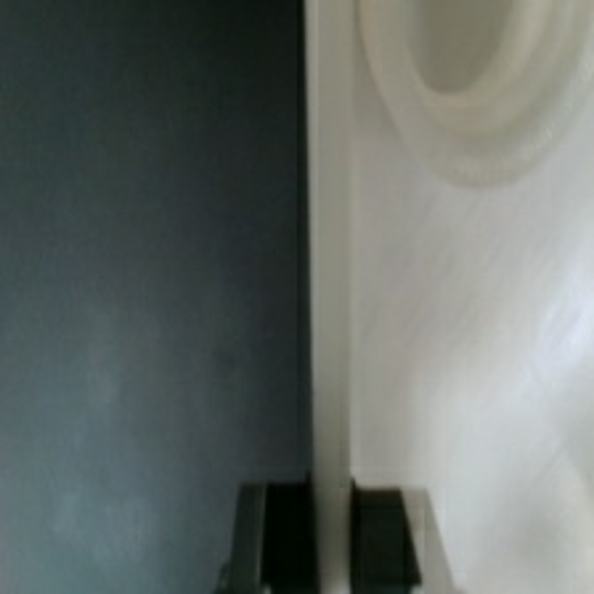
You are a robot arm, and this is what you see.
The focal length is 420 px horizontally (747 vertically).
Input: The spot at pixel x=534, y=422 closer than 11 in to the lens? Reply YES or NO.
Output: YES
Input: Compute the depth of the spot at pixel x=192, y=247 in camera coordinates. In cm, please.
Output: Approx. 10.2 cm
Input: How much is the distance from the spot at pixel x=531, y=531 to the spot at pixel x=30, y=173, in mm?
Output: Approx. 144 mm
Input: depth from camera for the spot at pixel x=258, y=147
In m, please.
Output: Approx. 0.096 m
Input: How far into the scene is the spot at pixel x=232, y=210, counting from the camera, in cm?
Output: Approx. 9.9 cm
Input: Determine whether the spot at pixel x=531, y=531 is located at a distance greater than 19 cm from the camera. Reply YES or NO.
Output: NO
